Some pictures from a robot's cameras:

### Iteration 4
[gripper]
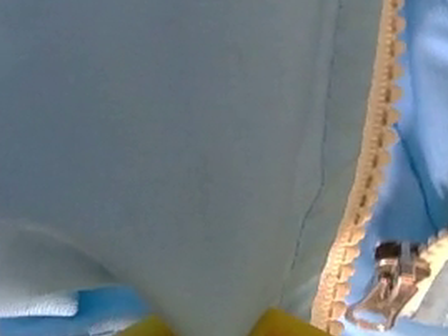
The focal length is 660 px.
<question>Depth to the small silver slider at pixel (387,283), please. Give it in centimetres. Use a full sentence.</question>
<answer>The z-distance from the camera to the small silver slider at pixel (387,283) is 13.8 cm.</answer>
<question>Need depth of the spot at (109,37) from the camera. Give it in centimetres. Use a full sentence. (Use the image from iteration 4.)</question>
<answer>The depth of the spot at (109,37) is 8.6 cm.</answer>
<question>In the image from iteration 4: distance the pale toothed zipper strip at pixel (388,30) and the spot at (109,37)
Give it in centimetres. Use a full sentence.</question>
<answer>A straight line from the pale toothed zipper strip at pixel (388,30) to the spot at (109,37) would be 4.2 cm long.</answer>

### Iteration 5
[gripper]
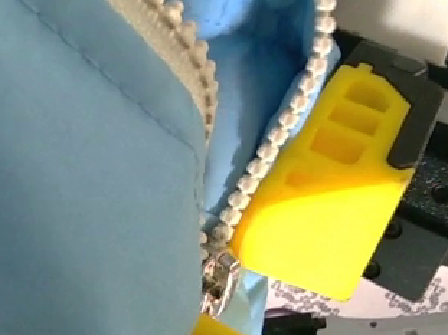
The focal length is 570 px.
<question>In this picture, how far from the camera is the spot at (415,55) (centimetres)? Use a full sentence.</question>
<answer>The spot at (415,55) sits 18.3 cm from the camera.</answer>
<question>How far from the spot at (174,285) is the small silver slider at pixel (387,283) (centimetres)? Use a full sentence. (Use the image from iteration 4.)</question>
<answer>The estimated distance from the spot at (174,285) to the small silver slider at pixel (387,283) is 7.1 cm.</answer>
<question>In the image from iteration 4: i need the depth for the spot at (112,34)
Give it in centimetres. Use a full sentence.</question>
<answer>The spot at (112,34) is at a depth of 8.6 cm.</answer>
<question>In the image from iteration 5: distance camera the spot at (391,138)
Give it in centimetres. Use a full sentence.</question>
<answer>The spot at (391,138) lies at roughly 12.8 cm from the camera.</answer>
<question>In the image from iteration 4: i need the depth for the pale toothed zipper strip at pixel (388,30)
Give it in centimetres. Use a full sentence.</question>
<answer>The pale toothed zipper strip at pixel (388,30) sits 9.7 cm from the camera.</answer>
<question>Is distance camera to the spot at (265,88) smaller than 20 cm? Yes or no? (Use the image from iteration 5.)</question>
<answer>yes</answer>
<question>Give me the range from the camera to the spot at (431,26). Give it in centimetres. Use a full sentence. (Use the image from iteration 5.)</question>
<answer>The range from the camera to the spot at (431,26) is 17.8 cm.</answer>
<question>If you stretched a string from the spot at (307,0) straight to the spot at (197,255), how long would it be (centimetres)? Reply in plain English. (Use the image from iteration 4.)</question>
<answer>Straight-line distance, the spot at (307,0) to the spot at (197,255): 3.8 cm.</answer>
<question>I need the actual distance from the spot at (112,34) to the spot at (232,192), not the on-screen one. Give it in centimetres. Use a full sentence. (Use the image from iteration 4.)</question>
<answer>The spot at (232,192) lies at a distance from the spot at (112,34) of about 2.6 cm.</answer>
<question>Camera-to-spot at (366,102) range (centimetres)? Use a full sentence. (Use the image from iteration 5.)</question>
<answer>From where the picture was taken, the spot at (366,102) is about 14.0 cm away.</answer>
